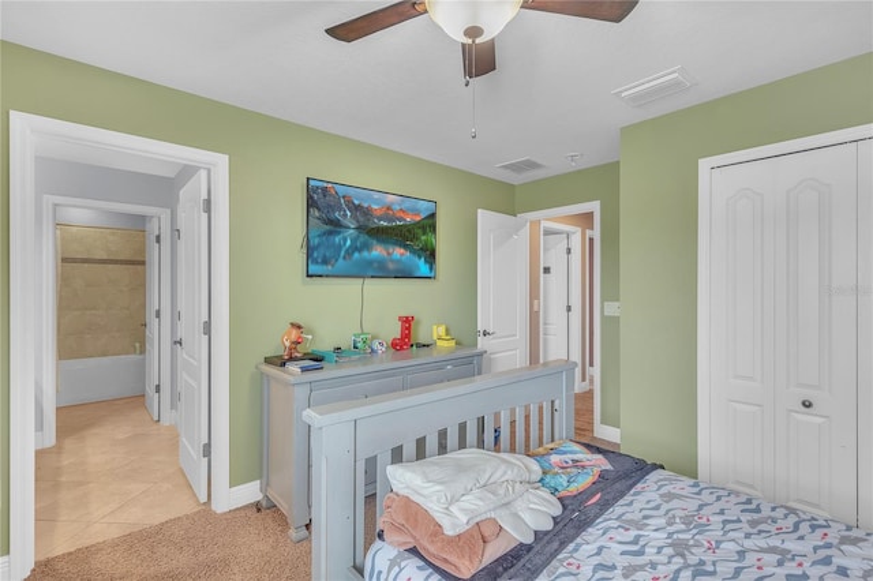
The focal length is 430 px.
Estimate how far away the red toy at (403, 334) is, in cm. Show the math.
Endpoints: (403, 315), (401, 351)
Real span ~ 28.1 cm
Span in pixels = sqrt((403 - 401)**2 + (351 - 315)**2) = 36 px
Distance = focal length * real span / span in pixels = 430 * 28.1 / 36 = 335.6 cm
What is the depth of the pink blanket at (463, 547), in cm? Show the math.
Endpoints: (383, 510), (517, 545)
Real span ~ 38.0 cm
Span in pixels = sqrt((517 - 383)**2 + (545 - 510)**2) = 138 px
Distance = focal length * real span / span in pixels = 430 * 38.0 / 138 = 118.4 cm
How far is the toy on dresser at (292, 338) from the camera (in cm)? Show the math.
Endpoints: (291, 322), (291, 358)
Real span ~ 22.7 cm
Span in pixels = 358 - 322 = 36 px
Distance = focal length * real span / span in pixels = 430 * 22.7 / 36 = 271.1 cm
